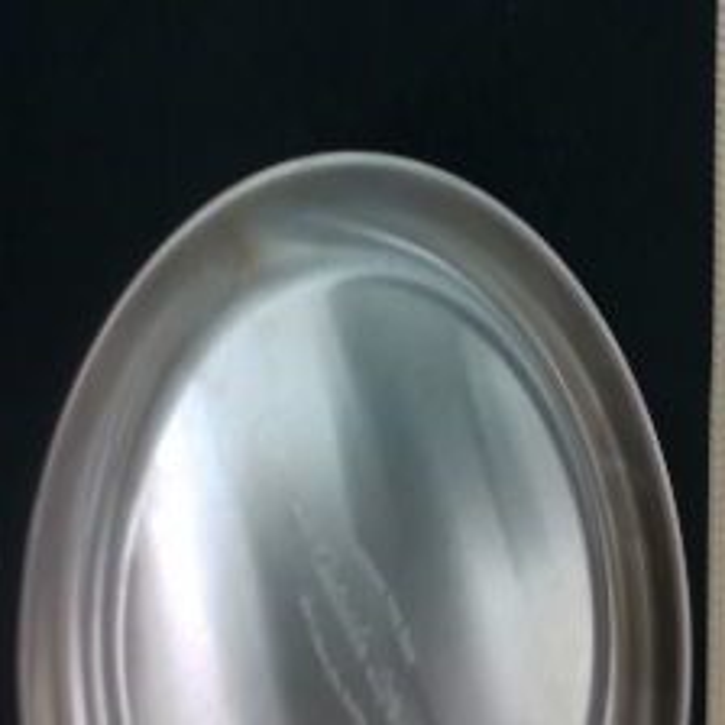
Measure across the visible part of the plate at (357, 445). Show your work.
Actual size ≈ 15.9 cm
Edge pixels: (56, 440), (655, 440)
Size in pixels = 655 − 56 = 599 px
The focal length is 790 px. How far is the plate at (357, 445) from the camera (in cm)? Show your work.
Depth = focal length × actual size ÷ size in pixels = 790 × 15.9 ÷ 599 = 21.0 cm
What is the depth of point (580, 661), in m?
0.22
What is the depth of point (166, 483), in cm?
21.4
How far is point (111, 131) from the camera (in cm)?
21.4
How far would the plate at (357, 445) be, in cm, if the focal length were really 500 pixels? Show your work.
Depth = focal length × actual size ÷ size in pixels = 500 × 15.9 ÷ 599 = 13.3 cm
